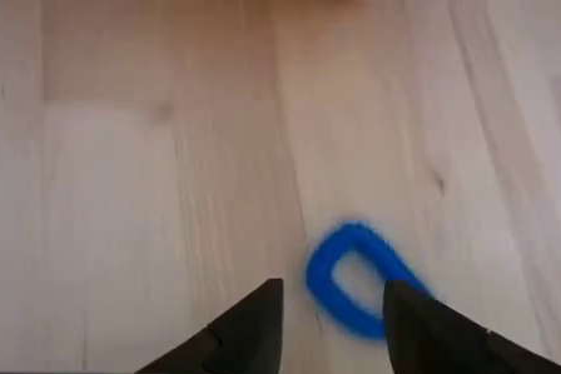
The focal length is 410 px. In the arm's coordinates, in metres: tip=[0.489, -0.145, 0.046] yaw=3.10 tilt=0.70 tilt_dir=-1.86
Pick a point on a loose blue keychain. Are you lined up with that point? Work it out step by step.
Loose blue keychain: pixel (360, 278)
Spot straight below the gripper: (302, 318)
Gap right in the image ≈ 0.022 m
Gap up in the image ≈ 0.016 m
Image right, in the arm's axes = (cos(yaw), sin(yaw)) = (cos(3.10), sin(3.10)) = (-0.999, 0.042)
Image up, in the arm's axes = (-sin(yaw), cos(yaw)) = (-0.042, -0.999)
Move = gap right * image right + gap up * image up = 0.022 * (-0.999, 0.042) + 0.016 * (-0.042, -0.999) = (-0.023, -0.015) m
Target = tip + move = (0.489, -0.145) + (-0.023, -0.015) = (0.466, -0.160) m
Length of the move = sqrt((-0.023)^2 + (-0.015)^2) = 0.027 m
Lined up (within 0.02 m)? 0.027 >= 0.02, so no
